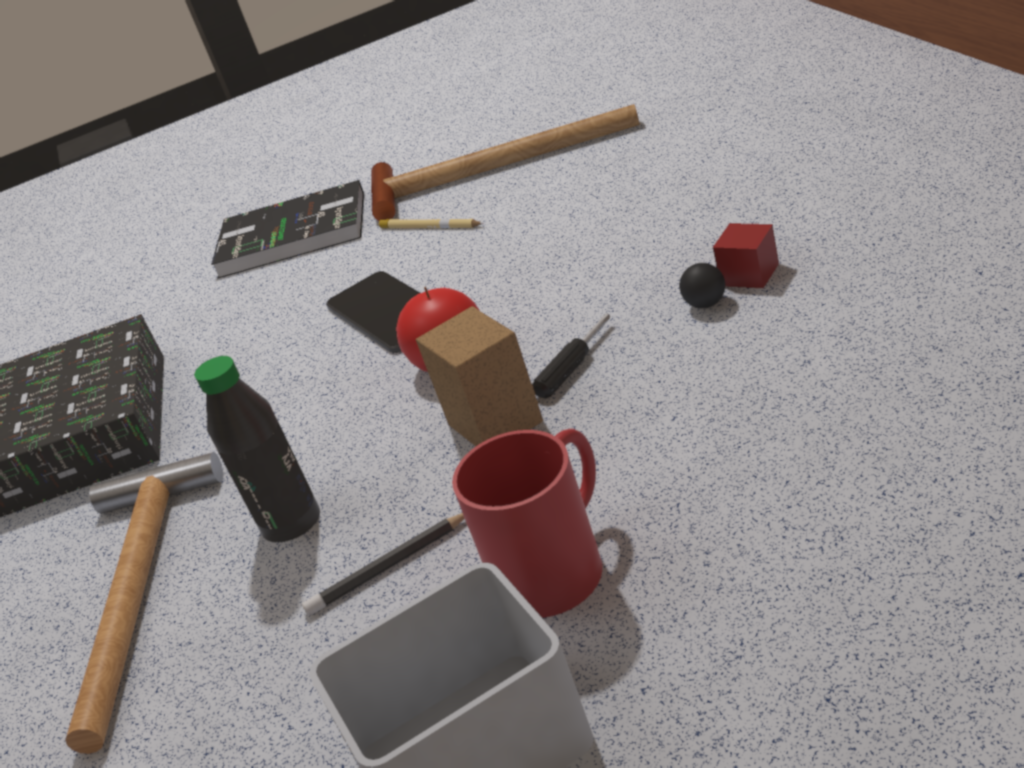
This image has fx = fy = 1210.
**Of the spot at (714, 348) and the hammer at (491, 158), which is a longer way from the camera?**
The hammer at (491, 158).

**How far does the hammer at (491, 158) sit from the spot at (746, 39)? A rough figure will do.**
0.4 metres.

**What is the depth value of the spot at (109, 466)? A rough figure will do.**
1.1 metres.

